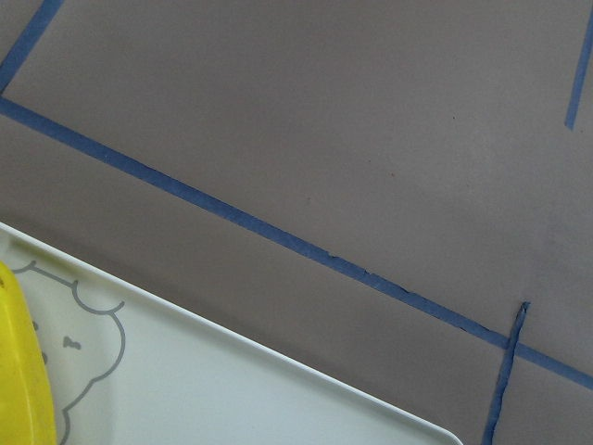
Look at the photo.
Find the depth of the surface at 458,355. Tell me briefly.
Seen from the camera, the surface at 458,355 lies at a depth of 32.1 cm.
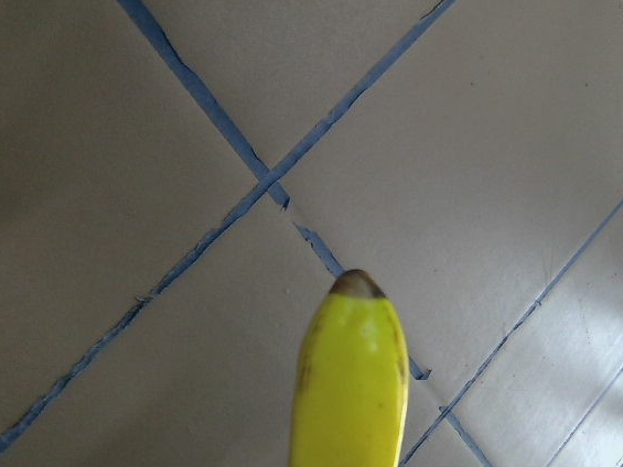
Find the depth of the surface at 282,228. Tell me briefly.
Seen from the camera, the surface at 282,228 lies at a depth of 36.1 cm.
